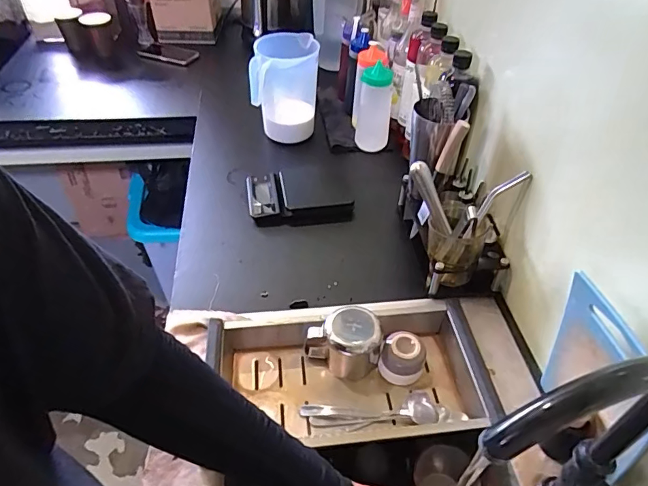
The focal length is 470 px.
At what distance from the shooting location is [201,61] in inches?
54.82

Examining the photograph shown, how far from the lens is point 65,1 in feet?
4.288

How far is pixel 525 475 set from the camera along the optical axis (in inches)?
21.48

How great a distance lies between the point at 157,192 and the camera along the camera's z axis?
1531mm

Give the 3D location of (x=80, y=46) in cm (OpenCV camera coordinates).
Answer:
(-65.4, -52.9, 129.4)

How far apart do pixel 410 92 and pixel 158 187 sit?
0.902 m

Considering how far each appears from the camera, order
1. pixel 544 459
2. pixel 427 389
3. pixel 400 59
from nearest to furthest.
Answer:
1. pixel 544 459
2. pixel 427 389
3. pixel 400 59

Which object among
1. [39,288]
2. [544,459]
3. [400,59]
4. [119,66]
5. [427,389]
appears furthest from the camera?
[119,66]

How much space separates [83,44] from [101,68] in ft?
0.264

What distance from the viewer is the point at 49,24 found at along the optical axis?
1345mm

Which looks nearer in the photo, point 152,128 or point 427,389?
point 427,389

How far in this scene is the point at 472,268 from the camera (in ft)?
2.309

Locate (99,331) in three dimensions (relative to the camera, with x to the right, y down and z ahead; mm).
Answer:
(-156, 62, 335)

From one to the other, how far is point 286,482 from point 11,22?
147.9 cm

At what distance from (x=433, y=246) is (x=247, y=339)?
0.313 metres

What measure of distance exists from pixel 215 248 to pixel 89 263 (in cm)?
48.8

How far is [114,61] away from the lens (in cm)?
131.3

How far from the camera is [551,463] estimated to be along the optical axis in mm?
548

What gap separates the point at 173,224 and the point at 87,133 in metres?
0.441

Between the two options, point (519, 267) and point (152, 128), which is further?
point (152, 128)

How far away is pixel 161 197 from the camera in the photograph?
1524 mm

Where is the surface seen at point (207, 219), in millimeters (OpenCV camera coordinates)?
(-217, -44, 888)

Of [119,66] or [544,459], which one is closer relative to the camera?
[544,459]
